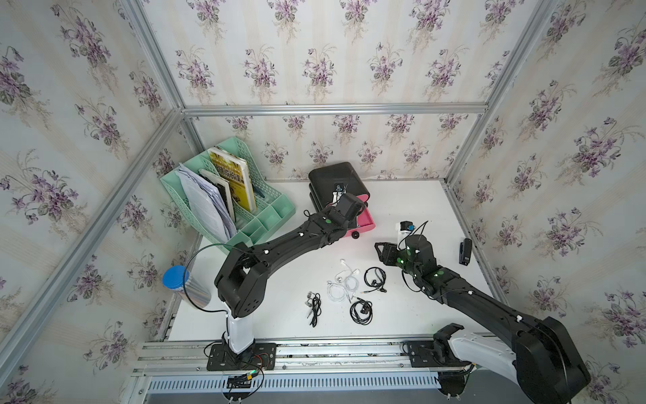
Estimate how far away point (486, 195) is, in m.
1.023
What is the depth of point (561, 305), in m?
0.710
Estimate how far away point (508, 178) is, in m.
0.897
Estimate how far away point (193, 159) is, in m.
0.937
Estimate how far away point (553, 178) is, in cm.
73.1
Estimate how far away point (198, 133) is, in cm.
104.7
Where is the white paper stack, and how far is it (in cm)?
(205, 199), 77.6 cm
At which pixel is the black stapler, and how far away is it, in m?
(465, 247), 0.956 m
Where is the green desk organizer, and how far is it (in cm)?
(219, 188), 92.9 cm
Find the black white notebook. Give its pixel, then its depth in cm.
(224, 186), 92.4 cm
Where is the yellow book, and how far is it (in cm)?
(235, 169), 92.8 cm
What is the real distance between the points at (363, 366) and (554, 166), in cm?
82.5
